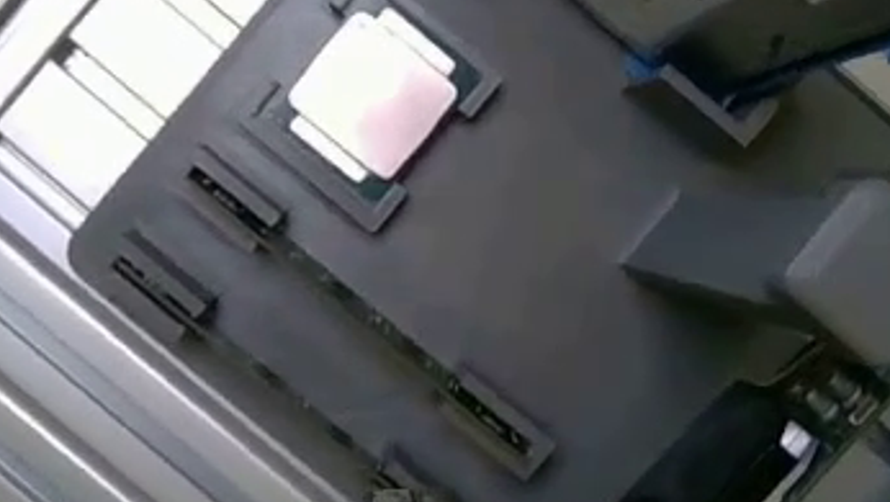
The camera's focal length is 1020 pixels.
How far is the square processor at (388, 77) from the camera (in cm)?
32.6
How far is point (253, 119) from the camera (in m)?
0.321
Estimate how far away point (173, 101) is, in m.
0.340
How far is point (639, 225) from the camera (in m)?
0.330
